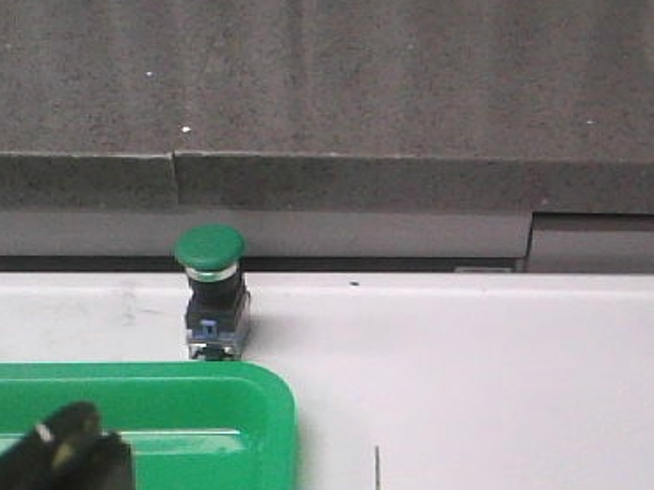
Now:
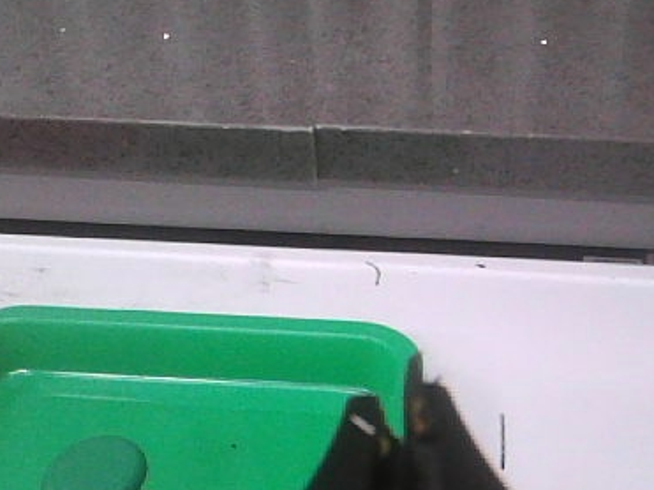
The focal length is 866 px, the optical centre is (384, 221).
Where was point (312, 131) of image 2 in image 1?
[171, 157]
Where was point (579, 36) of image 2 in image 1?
[445, 38]
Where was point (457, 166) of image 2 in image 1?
[325, 188]
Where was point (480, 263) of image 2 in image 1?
[353, 280]
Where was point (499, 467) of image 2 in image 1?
out of view
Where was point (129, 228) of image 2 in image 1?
out of view
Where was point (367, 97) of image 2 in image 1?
[229, 116]
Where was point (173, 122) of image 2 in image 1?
[18, 152]
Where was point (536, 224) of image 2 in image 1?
[408, 239]
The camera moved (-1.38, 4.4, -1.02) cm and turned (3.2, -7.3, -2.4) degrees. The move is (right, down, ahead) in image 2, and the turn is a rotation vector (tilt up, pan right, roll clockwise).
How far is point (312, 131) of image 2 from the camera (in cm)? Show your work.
Match in image 1: (171, 157)
Lens distortion: small
Without the rotation = (171, 157) rotated by (-3.2, 7.3, 2.4) degrees = (287, 200)
Shift in y = 200 - 131 = 69 px
Pixels from centre = 200 - 221 = -21 px
Depth = (focal length · move down - pixels from centre · move ahead) / shift = (866 · 4.4 - (-21) · (-1.02)) / 69 = (3810.4 - 21.42) / 69 = 3788.98 / 69 = 54.9 cm
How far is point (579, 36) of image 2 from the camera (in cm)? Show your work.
Match in image 1: (445, 38)
Lens distortion: small
Without the rotation = (445, 38) rotated by (-3.2, 7.3, 2.4) degrees = (563, 90)
Shift in y = 90 - 36 = 54 px
Pixels from centre = 90 - 221 = -131 px
Depth = (focal length · move down - pixels from centre · move ahead) / shift = (866 · 4.4 - (-131) · (-1.02)) / 54 = (3810.4 - 133.62) / 54 = 3676.78 / 54 = 68.1 cm
